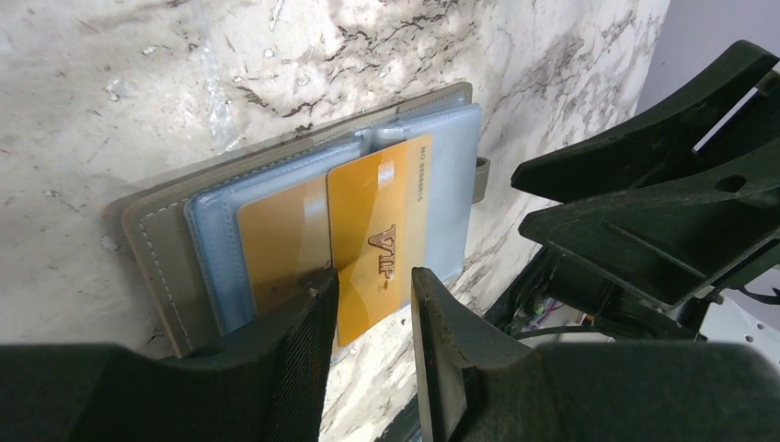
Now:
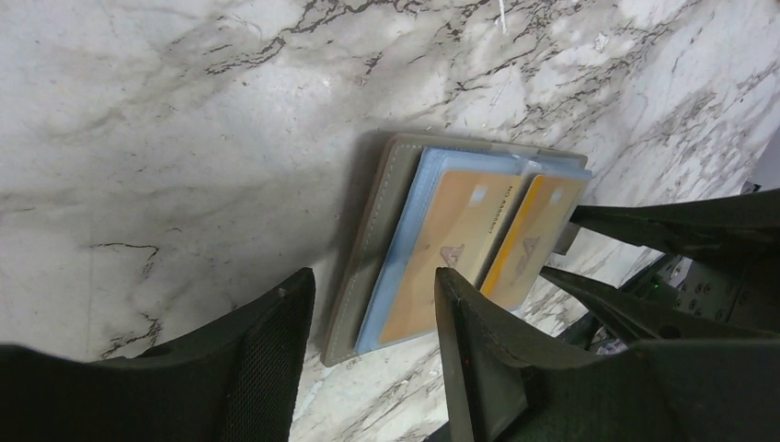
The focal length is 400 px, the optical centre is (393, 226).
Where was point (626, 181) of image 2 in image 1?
[510, 141]
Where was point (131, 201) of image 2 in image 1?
out of view
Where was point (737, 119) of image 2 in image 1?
[608, 72]
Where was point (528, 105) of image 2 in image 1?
[341, 27]
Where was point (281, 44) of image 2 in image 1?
out of view
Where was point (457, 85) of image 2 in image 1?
out of view
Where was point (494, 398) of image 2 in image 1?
on the gripper
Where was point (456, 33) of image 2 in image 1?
out of view
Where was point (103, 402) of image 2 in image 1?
on the gripper
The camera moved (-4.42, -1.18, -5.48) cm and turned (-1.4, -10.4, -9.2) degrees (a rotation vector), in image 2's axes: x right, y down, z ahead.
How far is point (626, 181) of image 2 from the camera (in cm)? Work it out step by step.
In image 1: (510, 141)
Lens distortion: small
Corrected for the turn = (510, 141) rotated by (1.4, 10.4, 9.2) degrees = (609, 151)
Disparity in y = 151 - 181 = -30 px
Pixels from centre = 151 - 226 = -75 px
Depth = (focal length × move down - pixels from centre × move ahead) / disparity = (400 × (-1.18) - (-75) × (-5.48)) / (-30) = (-472 - 411) / (-30) = -883 / (-30) = 29.4 cm
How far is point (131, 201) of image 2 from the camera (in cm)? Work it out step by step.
In image 1: out of view, so can't triangulate
Depth ≈ 10.1 cm
